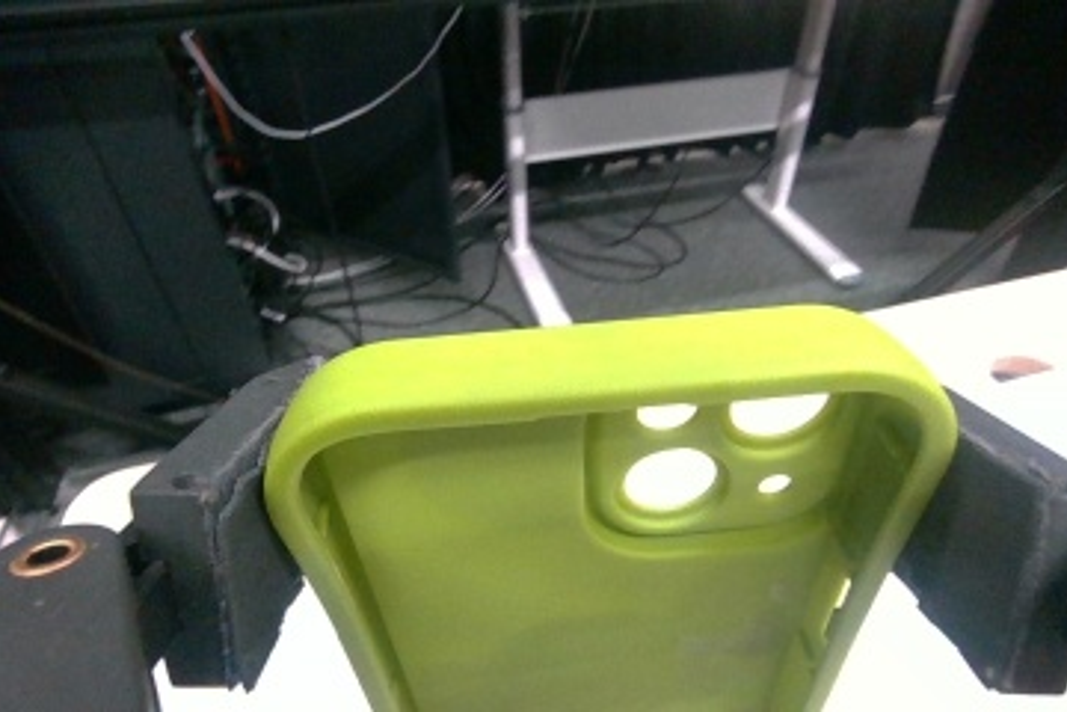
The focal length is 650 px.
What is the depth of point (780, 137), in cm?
168.7
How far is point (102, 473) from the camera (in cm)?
119.7
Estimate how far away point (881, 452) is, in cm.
7.8
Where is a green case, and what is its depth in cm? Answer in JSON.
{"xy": [558, 571], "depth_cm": 8.9}
